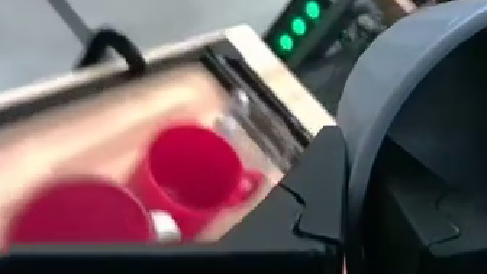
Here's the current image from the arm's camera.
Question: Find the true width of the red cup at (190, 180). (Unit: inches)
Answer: Approx. 3.3 in.

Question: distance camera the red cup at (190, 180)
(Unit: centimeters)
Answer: Approx. 42.4 cm.

